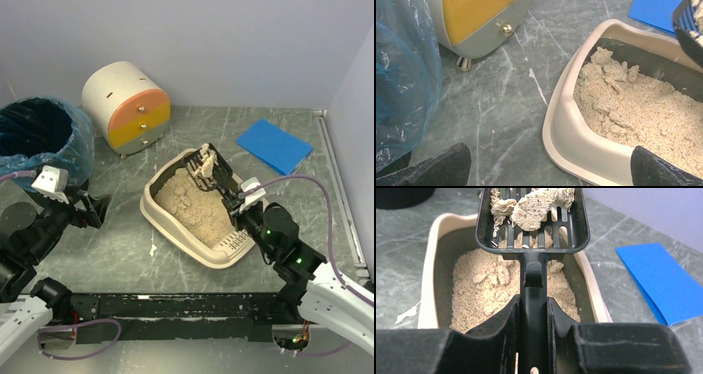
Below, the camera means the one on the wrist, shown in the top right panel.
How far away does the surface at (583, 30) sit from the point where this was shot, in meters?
0.626

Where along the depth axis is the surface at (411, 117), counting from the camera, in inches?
9.6

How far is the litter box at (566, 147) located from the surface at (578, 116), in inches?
2.1

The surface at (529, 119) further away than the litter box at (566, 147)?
yes

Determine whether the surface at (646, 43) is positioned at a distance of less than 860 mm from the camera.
yes

